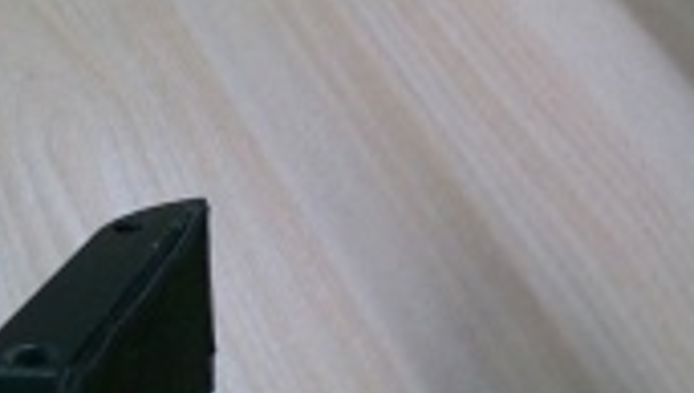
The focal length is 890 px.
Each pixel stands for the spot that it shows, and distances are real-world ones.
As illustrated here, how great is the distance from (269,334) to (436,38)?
0.067m

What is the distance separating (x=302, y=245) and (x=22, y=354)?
0.336ft

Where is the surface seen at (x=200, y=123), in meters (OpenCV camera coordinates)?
(-0.030, -0.015, 0.188)

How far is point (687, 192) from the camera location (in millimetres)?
152

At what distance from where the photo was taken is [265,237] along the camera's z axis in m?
0.175

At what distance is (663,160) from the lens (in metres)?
0.155

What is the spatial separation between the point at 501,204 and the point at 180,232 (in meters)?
0.084

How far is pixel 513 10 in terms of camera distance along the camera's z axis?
0.572ft

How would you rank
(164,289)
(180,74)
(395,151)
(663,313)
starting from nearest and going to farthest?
(164,289), (663,313), (395,151), (180,74)

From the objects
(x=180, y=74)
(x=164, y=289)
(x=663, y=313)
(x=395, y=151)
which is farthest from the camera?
(x=180, y=74)

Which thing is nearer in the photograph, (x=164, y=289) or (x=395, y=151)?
(x=164, y=289)

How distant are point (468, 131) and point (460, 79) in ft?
0.038

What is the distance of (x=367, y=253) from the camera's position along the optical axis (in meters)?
0.167

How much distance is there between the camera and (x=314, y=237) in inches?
6.75

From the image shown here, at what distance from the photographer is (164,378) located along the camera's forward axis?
85mm

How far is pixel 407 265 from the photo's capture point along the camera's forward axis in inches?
6.45

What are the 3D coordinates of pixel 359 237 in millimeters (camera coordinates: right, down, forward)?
(3, 8, 169)

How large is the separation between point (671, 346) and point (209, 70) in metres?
0.109

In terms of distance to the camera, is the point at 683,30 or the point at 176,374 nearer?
the point at 176,374

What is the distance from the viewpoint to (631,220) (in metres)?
0.154

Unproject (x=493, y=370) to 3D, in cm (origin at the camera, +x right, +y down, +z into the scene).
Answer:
(2.6, 3.0, 15.3)

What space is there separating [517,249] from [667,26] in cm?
5.2
